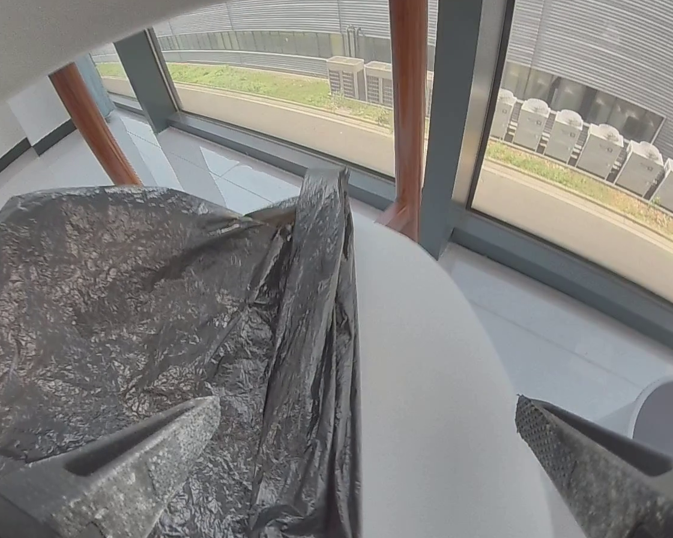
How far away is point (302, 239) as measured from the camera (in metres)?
0.206

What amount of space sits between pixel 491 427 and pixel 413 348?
68 millimetres

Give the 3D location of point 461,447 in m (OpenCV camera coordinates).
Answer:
(0.068, 0.101, 0.153)

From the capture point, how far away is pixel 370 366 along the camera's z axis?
18.5 cm

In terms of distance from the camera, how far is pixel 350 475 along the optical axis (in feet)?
0.481

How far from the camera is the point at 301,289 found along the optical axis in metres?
0.191

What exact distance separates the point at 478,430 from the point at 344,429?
77 mm

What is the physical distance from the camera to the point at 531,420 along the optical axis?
0.267 feet

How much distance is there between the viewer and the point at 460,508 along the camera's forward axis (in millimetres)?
133

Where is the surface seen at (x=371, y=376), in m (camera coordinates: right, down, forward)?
(0.020, 0.065, 0.182)

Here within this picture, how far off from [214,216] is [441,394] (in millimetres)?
182

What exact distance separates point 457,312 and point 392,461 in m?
0.110

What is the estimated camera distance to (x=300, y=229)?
21.1 cm

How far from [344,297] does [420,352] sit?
0.196 feet

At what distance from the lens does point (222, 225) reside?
20.1cm

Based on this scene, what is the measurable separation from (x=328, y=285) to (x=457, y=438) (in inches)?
4.55

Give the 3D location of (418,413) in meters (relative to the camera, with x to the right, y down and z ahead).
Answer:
(0.046, 0.084, 0.167)

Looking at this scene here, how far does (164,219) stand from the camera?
0.191 m
